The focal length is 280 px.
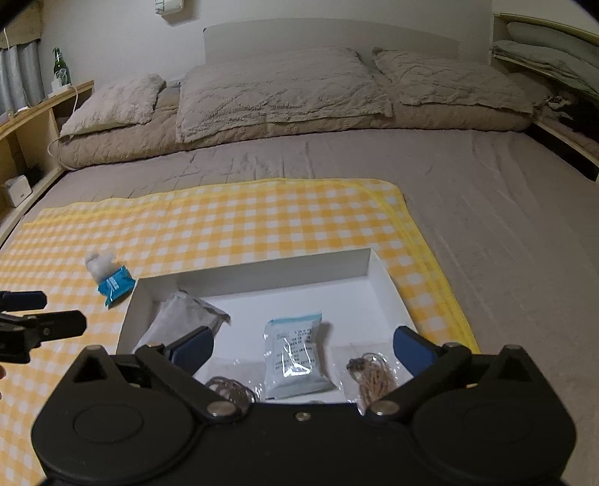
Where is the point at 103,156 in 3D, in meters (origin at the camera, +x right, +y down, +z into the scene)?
(-0.696, -0.355, 0.716)

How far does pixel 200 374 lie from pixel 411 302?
27.9 centimetres

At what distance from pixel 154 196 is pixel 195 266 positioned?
0.966 ft

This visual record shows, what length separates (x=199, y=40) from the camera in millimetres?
825

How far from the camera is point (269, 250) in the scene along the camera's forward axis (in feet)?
1.421

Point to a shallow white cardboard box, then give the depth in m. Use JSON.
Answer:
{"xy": [385, 283], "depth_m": 0.338}

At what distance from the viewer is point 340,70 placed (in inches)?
31.85

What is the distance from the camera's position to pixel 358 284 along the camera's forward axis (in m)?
0.374

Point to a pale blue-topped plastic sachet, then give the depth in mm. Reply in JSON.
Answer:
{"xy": [295, 359], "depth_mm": 274}

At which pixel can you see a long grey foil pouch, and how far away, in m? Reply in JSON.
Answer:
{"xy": [184, 321], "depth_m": 0.301}

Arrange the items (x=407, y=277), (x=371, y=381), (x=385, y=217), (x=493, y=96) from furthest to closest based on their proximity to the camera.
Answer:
(x=493, y=96) > (x=385, y=217) > (x=407, y=277) > (x=371, y=381)

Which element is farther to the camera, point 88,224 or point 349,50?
point 349,50

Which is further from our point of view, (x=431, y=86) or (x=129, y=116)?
(x=431, y=86)

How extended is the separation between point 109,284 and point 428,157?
792 mm

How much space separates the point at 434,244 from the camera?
1.425ft

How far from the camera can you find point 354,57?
0.866 metres

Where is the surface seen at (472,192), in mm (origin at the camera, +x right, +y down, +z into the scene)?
(384, -155, 550)

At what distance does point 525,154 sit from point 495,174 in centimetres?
32.5

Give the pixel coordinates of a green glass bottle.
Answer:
(60,69)

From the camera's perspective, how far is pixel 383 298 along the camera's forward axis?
34.2 cm

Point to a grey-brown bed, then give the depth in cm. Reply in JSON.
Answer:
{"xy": [486, 194], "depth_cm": 54.1}

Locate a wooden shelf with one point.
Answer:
[20, 121]

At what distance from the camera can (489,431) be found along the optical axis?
0.134 feet
